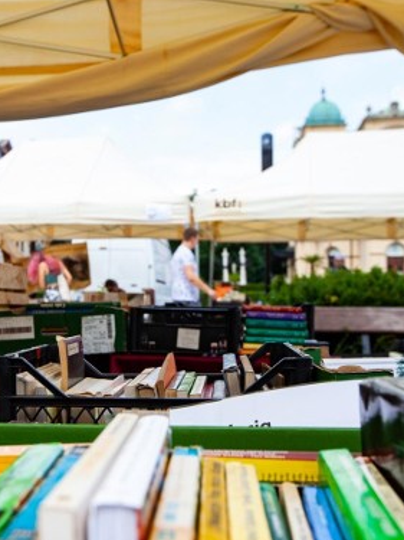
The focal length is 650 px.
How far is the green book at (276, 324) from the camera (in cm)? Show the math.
Edges: (244, 323), (308, 325)
Actual size ~ 39.4 cm
Size in the image = sqrt((308 - 244)**2 + (325 - 323)**2) = 64 px
Depth = focal length * actual size / size in the image = 650 * 39.4 / 64 = 400.2 cm
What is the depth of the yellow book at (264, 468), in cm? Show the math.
Edges: (205, 456), (318, 460)
Actual size ~ 19.9 cm
Size in the image = sqrt((318 - 205)**2 + (460 - 456)**2) = 113 px
Depth = focal length * actual size / size in the image = 650 * 19.9 / 113 = 114.5 cm
